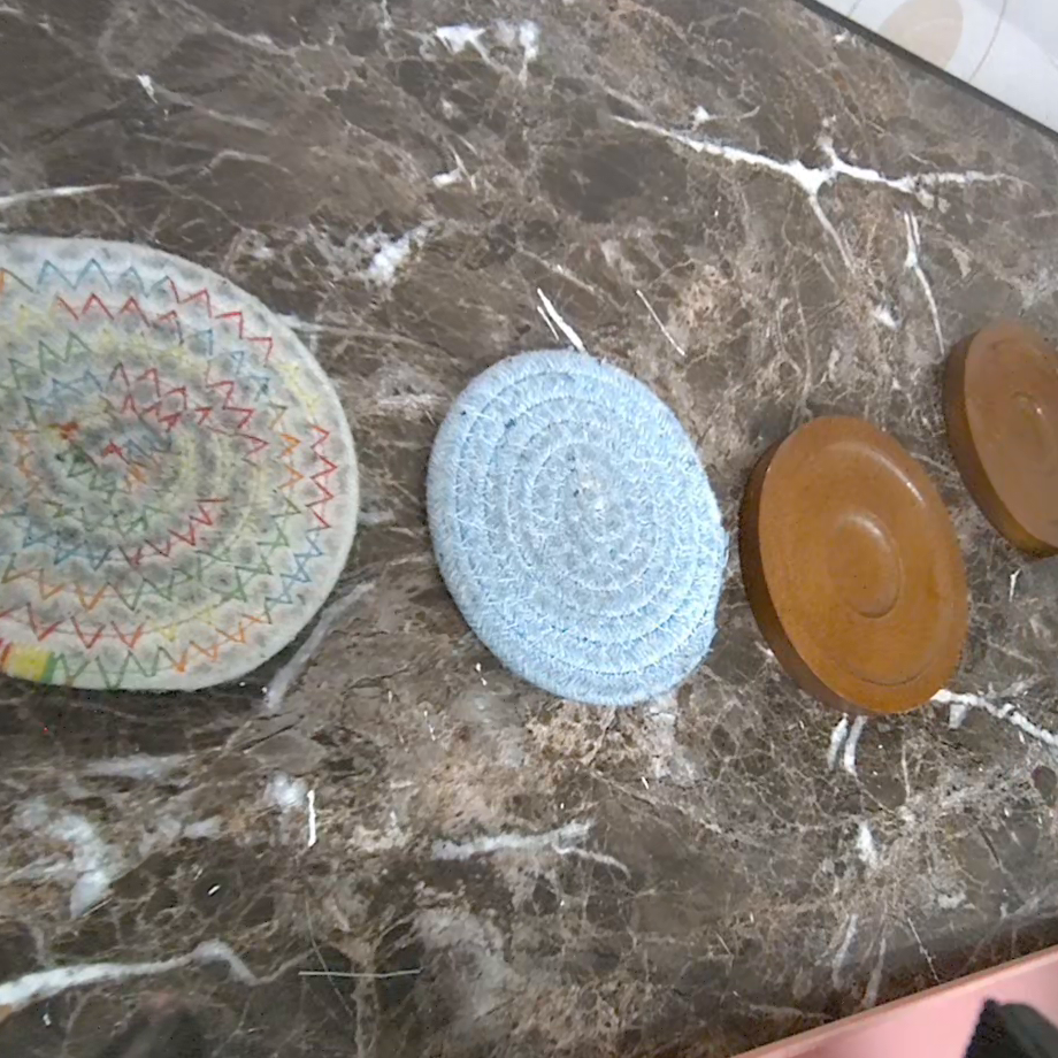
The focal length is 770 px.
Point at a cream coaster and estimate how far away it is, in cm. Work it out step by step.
Location: (90, 466)
Endpoints: (84, 687), (100, 241)
Span in pixels = √((100 − 84)² + (687 − 241)²) = 446 px
Actual span ≈ 10.2 cm
Distance = focal length × actual span / span in pixels = 770 × 10.2 / 446 = 17.6 cm
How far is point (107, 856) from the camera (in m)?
0.171
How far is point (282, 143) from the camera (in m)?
0.226
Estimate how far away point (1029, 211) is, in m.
0.436
